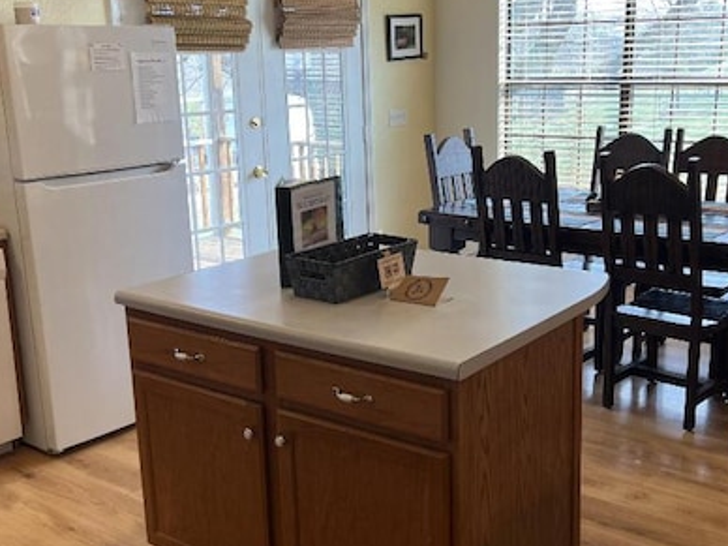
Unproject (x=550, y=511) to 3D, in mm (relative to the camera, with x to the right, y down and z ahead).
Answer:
(468, 597, 2193)

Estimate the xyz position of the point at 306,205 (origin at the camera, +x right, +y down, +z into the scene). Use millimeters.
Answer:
(-143, -171, 2260)

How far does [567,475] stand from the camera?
7.38 ft

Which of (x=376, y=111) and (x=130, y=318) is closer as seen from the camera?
(x=130, y=318)

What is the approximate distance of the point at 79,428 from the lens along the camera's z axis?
136 inches

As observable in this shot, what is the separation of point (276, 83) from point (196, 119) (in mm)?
605

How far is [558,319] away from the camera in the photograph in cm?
202

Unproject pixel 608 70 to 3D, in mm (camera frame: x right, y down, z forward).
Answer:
(1519, -1257, 5411)

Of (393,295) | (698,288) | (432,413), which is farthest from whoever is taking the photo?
(698,288)

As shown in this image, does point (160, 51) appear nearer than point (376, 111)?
Yes

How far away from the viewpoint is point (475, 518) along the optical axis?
1.89 m

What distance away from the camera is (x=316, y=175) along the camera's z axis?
17.7 feet

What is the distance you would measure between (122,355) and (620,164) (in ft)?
8.73

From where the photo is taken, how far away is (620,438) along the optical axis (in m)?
3.35

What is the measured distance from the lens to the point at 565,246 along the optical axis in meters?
3.68

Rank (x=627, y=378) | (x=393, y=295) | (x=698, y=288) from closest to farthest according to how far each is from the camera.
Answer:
(x=393, y=295)
(x=698, y=288)
(x=627, y=378)

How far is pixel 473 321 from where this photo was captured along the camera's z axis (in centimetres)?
198

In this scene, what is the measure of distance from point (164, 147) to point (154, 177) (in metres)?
0.13

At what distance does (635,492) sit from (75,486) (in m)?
1.94

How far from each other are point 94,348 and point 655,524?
2136 millimetres

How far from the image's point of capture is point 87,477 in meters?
3.26

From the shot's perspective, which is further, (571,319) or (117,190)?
(117,190)

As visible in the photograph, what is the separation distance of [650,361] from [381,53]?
9.18 feet
